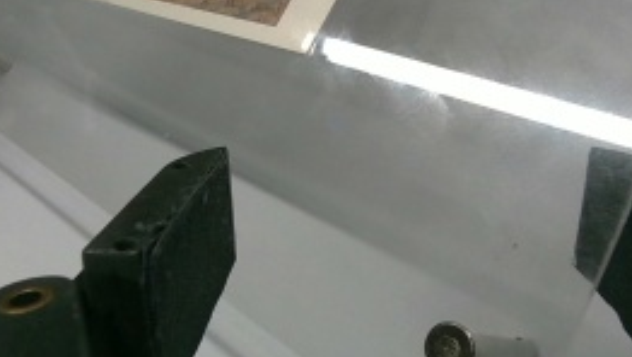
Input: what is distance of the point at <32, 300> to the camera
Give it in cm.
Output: 7.0 centimeters
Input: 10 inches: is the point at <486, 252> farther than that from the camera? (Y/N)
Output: N
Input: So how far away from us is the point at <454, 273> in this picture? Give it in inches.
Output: 5.2 inches
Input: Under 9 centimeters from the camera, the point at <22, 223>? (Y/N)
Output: N
